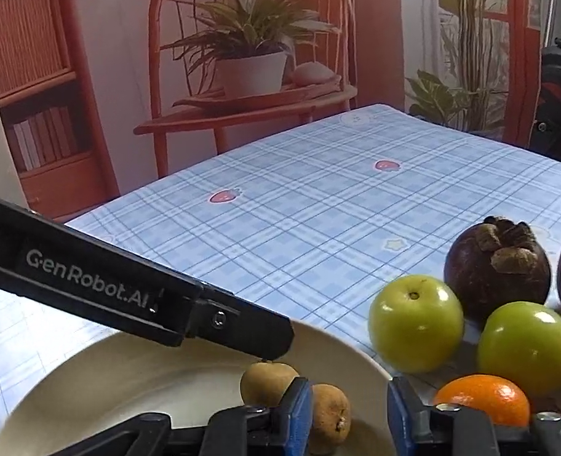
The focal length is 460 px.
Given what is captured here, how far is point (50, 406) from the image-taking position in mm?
196

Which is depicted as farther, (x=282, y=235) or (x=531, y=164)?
(x=531, y=164)

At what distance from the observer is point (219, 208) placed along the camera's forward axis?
0.403 meters

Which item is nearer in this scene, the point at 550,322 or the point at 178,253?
the point at 550,322

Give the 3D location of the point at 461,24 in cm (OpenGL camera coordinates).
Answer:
(38.9, 47.0, -91.0)

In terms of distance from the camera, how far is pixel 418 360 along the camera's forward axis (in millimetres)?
194

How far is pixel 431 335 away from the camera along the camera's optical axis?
19.1 cm

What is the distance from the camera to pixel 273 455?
8.7 centimetres

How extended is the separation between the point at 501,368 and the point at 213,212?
0.282 metres

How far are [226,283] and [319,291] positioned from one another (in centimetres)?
6.4

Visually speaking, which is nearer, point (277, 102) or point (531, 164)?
point (531, 164)

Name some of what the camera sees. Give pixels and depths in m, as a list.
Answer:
- mangosteen [496,269]: 0.200 m
- chair [296,109]: 0.932 m
- blue plaid cloth [349,199]: 0.385 m
- cream plate [115,384]: 0.216 m

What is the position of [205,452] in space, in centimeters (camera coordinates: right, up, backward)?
(-1.5, -4.0, -7.5)

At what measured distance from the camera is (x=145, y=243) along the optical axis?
0.368m

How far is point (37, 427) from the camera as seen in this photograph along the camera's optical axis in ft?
0.609

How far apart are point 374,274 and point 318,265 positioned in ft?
0.128

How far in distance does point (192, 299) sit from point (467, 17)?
40.24 inches

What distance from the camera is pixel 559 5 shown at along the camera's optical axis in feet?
3.540
